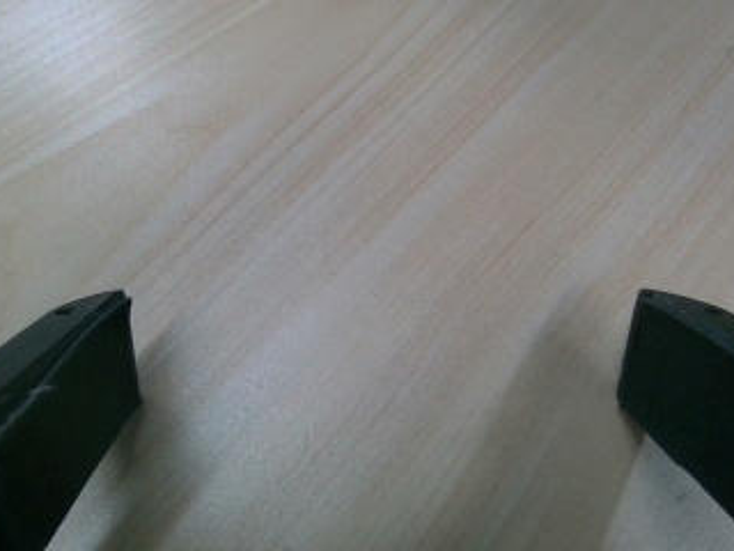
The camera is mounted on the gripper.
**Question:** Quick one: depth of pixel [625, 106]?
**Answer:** I'd say 136 millimetres.

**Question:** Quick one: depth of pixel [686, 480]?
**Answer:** I'd say 93 millimetres.

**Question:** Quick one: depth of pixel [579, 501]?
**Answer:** I'd say 90 millimetres.

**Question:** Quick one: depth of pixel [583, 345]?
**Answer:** I'd say 104 millimetres.

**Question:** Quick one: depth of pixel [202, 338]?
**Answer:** I'd say 99 millimetres.

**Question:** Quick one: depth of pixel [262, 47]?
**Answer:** I'd say 140 millimetres.

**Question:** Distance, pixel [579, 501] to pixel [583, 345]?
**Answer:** I'd say 30 millimetres.

